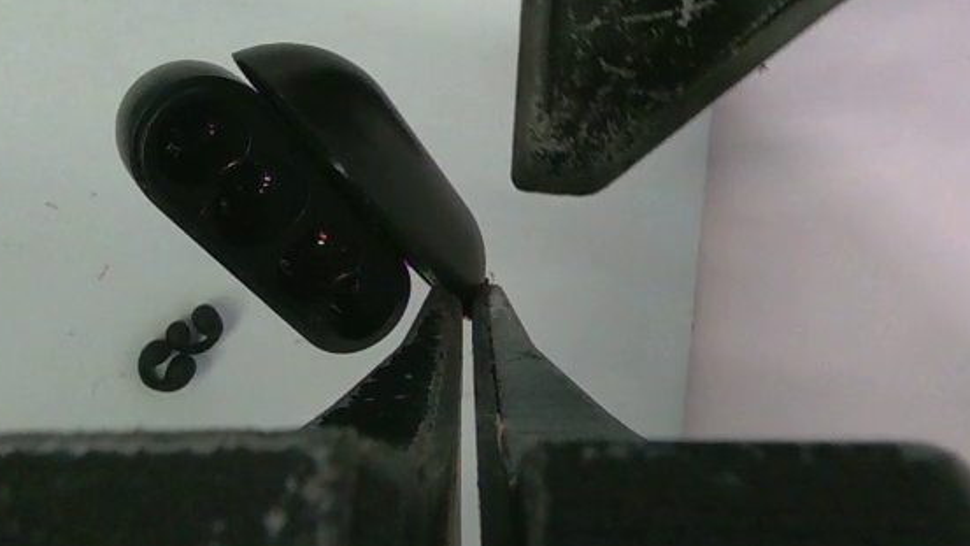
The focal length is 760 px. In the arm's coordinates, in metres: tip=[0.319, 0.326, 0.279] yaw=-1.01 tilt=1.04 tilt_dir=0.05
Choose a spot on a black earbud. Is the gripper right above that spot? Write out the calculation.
Black earbud: pixel (172, 352)
Going straight down, the gripper lands at: (111, 231)
Offset right in the picture: about 0.027 m
Offset up in the picture: about -0.059 m
Picture right, in the arm's axes = (cos(yaw), sin(yaw)) = (cos(-1.01), sin(-1.01)) = (0.532, -0.847)
Picture up, in the arm's axes = (-sin(yaw), cos(yaw)) = (0.847, 0.532)
Move = offset right * picture right + offset up * picture up = 0.027 * (0.532, -0.847) + (-0.059) * (0.847, 0.532) = (-0.036, -0.054) m
Target = tip + move = (0.319, 0.326) + (-0.036, -0.054) = (0.283, 0.272) m
Distance to move = sqrt((-0.036)^2 + (-0.054)^2) = 0.065 m
Lined up (within 0.02 m)? 0.065 >= 0.02, so no
